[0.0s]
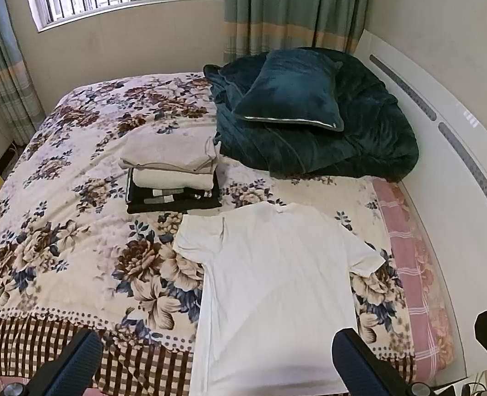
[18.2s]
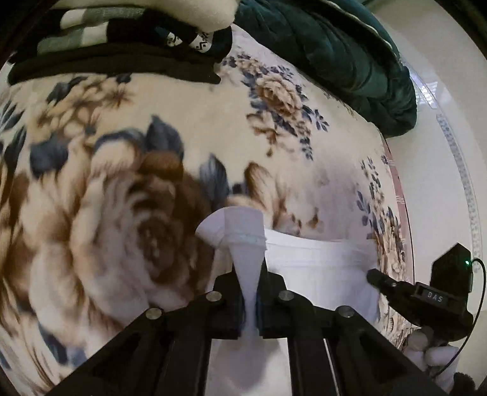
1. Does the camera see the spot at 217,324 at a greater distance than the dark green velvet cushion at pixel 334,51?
No.
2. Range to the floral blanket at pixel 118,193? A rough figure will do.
Roughly 129 mm.
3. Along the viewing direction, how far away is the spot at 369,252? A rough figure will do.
The spot at 369,252 sits about 287 mm away.
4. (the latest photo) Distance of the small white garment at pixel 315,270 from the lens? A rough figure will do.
Depth: 201 mm.
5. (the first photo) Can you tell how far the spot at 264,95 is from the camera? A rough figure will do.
About 1002 mm from the camera.
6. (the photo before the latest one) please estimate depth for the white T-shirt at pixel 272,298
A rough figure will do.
Approximately 695 mm.
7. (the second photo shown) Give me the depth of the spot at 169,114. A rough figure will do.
It's 171 mm away.
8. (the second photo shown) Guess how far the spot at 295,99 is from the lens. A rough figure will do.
Around 298 mm.
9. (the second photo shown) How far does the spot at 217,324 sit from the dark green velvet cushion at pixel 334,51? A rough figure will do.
About 457 mm apart.
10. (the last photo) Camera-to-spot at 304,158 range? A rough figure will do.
Around 257 mm.
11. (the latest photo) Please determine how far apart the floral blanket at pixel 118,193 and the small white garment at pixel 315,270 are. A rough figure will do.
Just about 212 mm.
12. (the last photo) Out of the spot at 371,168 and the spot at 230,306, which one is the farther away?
The spot at 371,168.
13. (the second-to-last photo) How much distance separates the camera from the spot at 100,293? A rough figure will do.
I'd say 660 mm.
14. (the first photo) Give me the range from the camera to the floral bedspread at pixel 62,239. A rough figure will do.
764 mm.
